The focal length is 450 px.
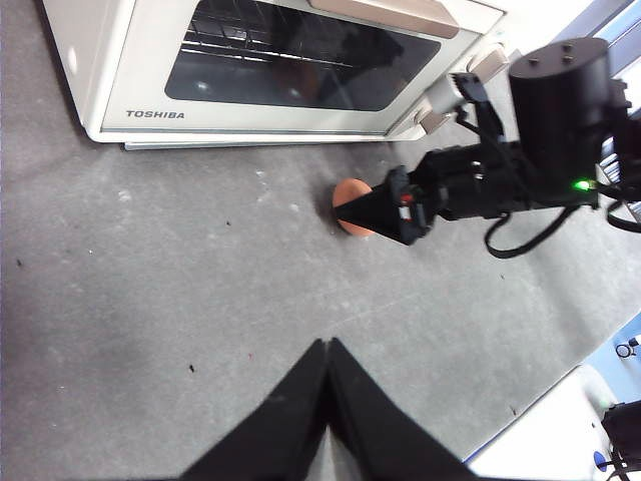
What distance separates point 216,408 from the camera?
0.991 ft

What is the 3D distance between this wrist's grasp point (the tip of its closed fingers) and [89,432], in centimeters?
20.7

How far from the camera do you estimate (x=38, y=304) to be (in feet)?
0.902

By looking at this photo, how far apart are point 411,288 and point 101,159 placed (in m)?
0.299

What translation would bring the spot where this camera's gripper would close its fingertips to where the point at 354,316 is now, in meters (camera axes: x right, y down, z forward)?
(0.022, 0.037, 0.279)

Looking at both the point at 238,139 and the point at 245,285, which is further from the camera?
the point at 238,139

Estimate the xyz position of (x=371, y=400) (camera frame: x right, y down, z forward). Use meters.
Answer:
(0.008, 0.030, 0.085)

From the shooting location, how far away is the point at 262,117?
38.0 centimetres

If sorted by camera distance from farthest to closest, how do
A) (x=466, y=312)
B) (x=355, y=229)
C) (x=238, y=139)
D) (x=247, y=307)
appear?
(x=466, y=312), (x=355, y=229), (x=238, y=139), (x=247, y=307)

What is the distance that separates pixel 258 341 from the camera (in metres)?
0.341

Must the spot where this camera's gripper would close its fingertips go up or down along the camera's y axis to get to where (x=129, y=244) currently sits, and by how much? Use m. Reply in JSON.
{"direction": "up", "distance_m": 0.028}

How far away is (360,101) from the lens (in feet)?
1.385

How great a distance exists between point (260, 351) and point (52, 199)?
0.582ft

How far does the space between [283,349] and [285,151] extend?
7.97 inches

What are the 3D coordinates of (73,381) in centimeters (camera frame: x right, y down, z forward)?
(-14.8, 8.2, 26.6)

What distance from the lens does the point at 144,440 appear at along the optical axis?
0.271 meters

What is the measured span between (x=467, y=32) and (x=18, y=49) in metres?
0.357

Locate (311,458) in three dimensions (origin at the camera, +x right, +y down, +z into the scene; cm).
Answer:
(-0.3, 4.4, 9.3)

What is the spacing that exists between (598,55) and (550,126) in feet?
0.155

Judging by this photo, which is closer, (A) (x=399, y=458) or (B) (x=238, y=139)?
(A) (x=399, y=458)

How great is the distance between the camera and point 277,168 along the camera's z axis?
1.437ft

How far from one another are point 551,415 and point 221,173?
415 mm

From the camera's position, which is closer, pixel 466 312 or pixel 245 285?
pixel 245 285

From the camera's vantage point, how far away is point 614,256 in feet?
2.495

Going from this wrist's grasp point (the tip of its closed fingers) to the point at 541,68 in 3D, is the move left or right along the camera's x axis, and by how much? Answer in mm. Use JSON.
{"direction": "right", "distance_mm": 133}

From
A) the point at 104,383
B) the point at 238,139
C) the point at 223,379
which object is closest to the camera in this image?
the point at 104,383

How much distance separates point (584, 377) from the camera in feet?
1.789
